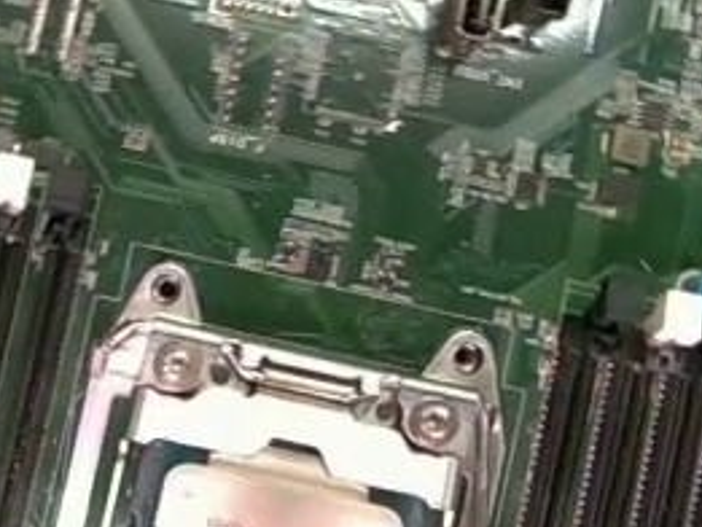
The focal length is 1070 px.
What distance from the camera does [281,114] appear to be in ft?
0.649

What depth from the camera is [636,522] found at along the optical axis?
0.666 ft

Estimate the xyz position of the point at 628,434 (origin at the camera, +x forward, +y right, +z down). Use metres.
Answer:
(0.202, 0.049, 0.031)

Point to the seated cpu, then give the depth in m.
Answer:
(227, 512), 0.187 m

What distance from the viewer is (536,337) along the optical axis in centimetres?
20.5

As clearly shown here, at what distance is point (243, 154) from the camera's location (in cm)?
19.6

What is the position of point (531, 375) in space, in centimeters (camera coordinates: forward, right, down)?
(20.4, 3.2, 2.0)

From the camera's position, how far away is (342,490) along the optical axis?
0.191m

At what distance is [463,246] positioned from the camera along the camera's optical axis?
0.665 ft

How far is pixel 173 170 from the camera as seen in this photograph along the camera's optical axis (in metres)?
0.194

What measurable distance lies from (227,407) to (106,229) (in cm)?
3.9

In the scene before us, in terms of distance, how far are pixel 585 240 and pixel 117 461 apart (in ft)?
0.311

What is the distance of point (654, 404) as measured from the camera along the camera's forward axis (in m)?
0.202

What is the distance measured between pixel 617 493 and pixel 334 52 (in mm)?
95
